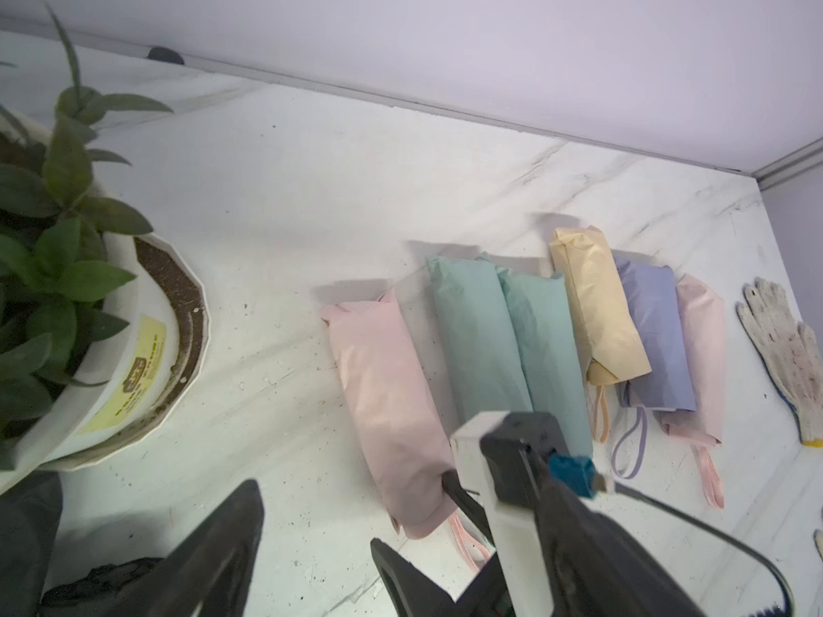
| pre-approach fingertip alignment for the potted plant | Left by 121 millimeters / up by 40 millimeters |
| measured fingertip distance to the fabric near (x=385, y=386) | 176 millimeters |
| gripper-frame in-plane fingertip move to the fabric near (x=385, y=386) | Left by 17 millimeters / down by 88 millimeters |
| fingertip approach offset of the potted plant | 40 millimeters |
